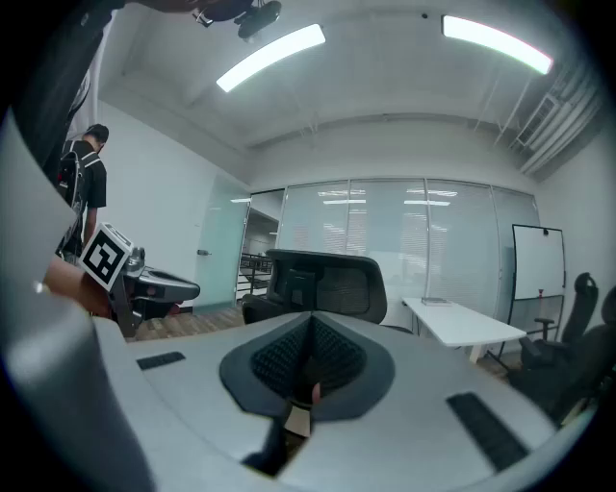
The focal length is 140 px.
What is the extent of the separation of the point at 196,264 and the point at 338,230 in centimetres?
217.5

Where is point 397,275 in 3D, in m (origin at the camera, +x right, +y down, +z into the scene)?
(1.052, 0.375, 1.534)

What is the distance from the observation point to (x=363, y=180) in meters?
1.879

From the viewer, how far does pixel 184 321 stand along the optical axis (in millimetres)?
1473

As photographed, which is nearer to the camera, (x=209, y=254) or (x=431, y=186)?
(x=431, y=186)

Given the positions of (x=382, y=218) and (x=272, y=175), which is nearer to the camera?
(x=382, y=218)

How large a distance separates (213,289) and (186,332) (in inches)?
35.28

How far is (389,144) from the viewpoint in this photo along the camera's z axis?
5.791ft

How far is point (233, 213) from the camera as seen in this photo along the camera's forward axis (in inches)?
96.93

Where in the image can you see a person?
[83, 191]

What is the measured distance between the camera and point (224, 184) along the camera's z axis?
2.257 meters

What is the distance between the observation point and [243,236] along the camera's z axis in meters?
2.656

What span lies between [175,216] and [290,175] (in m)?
1.931

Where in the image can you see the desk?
[460,323]

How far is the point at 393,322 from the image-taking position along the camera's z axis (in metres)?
1.457

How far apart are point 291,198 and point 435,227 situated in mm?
2114

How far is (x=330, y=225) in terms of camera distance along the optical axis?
1.998 meters

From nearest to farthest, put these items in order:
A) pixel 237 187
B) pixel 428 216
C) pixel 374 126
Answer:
1. pixel 428 216
2. pixel 374 126
3. pixel 237 187

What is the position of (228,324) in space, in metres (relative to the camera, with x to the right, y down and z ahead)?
(-1.150, 1.163, 1.771)
